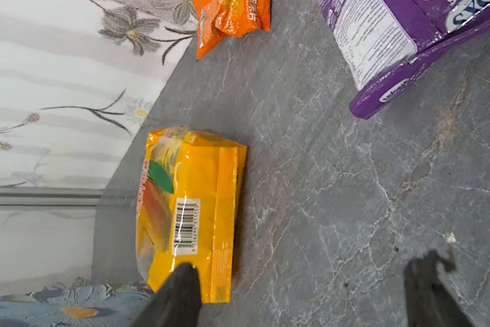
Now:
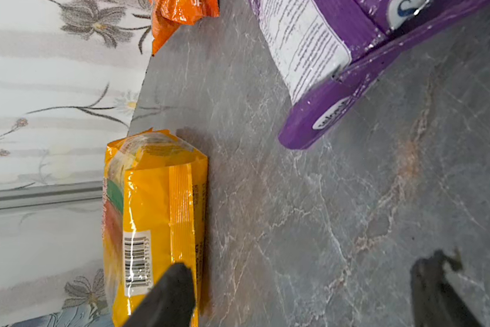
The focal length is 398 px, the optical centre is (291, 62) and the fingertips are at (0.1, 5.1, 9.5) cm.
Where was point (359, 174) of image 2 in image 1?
[406, 138]
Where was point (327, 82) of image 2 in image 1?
[396, 66]
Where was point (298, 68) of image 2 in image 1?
[372, 58]
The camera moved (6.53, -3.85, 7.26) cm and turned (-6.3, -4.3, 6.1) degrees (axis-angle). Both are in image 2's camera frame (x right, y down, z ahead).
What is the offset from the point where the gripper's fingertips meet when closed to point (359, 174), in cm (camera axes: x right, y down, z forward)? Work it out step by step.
Same point in image 1: (406, 138)
Lens distortion: small
Without the rotation = (406, 138) rotated by (6.3, 4.3, -6.1) degrees = (443, 80)
Shift in y = 80 - 174 = -94 px
Pixels from centre = 80 - 62 = 18 px
Depth = (focal length * move down - pixels from centre * move ahead) / shift = (398 * (-3.85) - 18 * 7.26) / (-94) = (-1532.3 - 130.68) / (-94) = -1662.98 / (-94) = 17.7 cm
Right of the camera ~ 3.0 cm
Down from the camera ~ 4.7 cm
Offset = (right, down, depth) - fingertips = (3.0, 4.7, 17.7) - (0.1, 5.1, 9.5) = (2.9, -0.4, 8.2) cm
Between the fingers? no
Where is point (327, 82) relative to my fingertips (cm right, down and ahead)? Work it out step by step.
Same point in image 1: (396, 66)
Lens distortion: small
Without the rotation = (396, 66) rotated by (6.3, 4.3, -6.1) degrees = (427, 9)
Shift in x = 427 - 327 = 100 px
Pixels from centre = 427 - 291 = 136 px
Depth = (focal length * move right - pixels from centre * move ahead) / shift = (398 * 6.53 - 136 * 7.26) / 100 = (2598.94 - 987.36) / 100 = 1611.58 / 100 = 16.1 cm
Right of the camera = (x - centre x) * depth / focal length = (327 - 291) * 16.1 / 398 = 1.5 cm
Down from the camera = (y - centre y) * depth / focal length = (82 - 62) * 16.1 / 398 = 0.8 cm
Offset = (right, down, depth) - fingertips = (1.5, 0.8, 16.1) - (0.1, 5.1, 9.5) = (1.4, -4.3, 6.6) cm
Between the fingers? no
